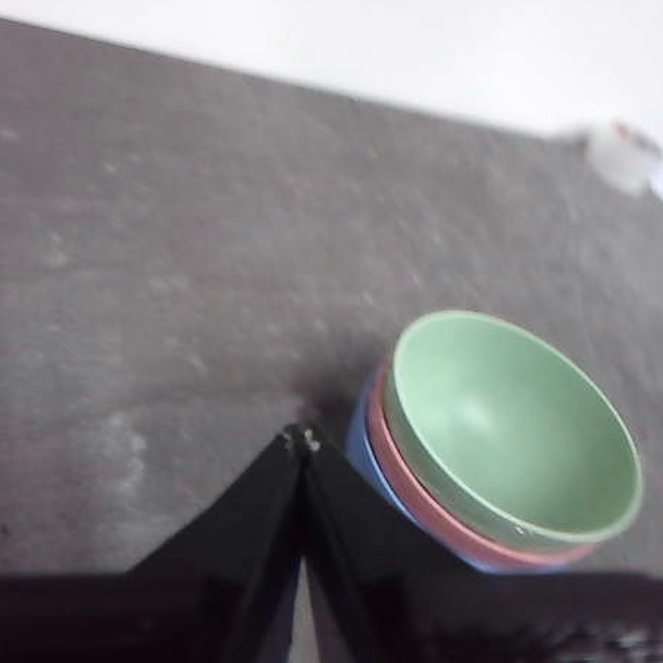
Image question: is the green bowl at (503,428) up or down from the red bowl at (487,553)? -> Up
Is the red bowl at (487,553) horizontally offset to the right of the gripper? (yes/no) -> Yes
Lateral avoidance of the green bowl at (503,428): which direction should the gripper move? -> Left
